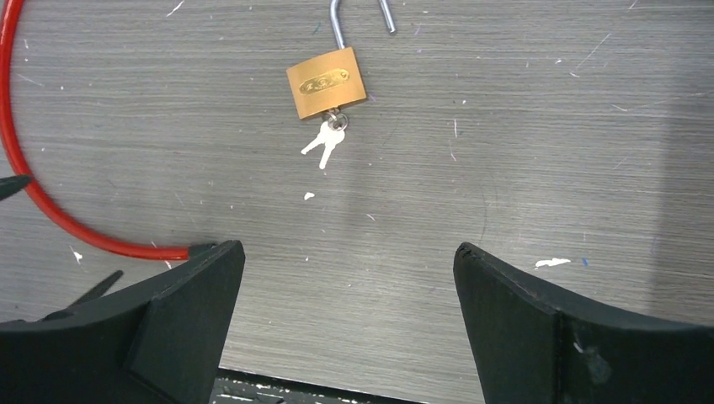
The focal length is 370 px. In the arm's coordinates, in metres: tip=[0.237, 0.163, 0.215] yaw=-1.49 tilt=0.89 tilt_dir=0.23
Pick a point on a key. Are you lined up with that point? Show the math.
Key: at (331, 136)
Where the gripper would land if it went straight down: (387, 225)
Gap right in the picture ~ -0.053 m
Gap up in the picture ~ 0.086 m
Picture right, in the arm's axes = (cos(yaw), sin(yaw)) = (cos(-1.49), sin(-1.49)) = (0.081, -0.997)
Picture up, in the arm's axes = (-sin(yaw), cos(yaw)) = (0.997, 0.081)
Move = gap right * picture right + gap up * picture up = -0.053 * (0.081, -0.997) + 0.086 * (0.997, 0.081) = (0.081, 0.060) m
Goal = tip + move = (0.237, 0.163) + (0.081, 0.060) = (0.318, 0.223) m
Length of the move = sqrt(0.081**2 + 0.060**2) = 0.101 m
Lined up (within 0.02 m)? 0.101 >= 0.02, so no
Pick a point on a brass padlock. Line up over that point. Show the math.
Brass padlock: at (326, 77)
Where the gripper would land if it went straight down: (387, 225)
Gap right in the picture ~ -0.054 m
Gap up in the picture ~ 0.136 m
Picture right, in the arm's axes = (cos(yaw), sin(yaw)) = (cos(-1.49), sin(-1.49)) = (0.081, -0.997)
Picture up, in the arm's axes = (-sin(yaw), cos(yaw)) = (0.997, 0.081)
Move = gap right * picture right + gap up * picture up = -0.054 * (0.081, -0.997) + 0.136 * (0.997, 0.081) = (0.131, 0.065) m
Goal = tip + move = (0.237, 0.163) + (0.131, 0.065) = (0.368, 0.228) m
Length of the move = sqrt(0.131**2 + 0.065**2) = 0.146 m
Lined up before the move (within 0.02 m)? 0.146 >= 0.02, so no
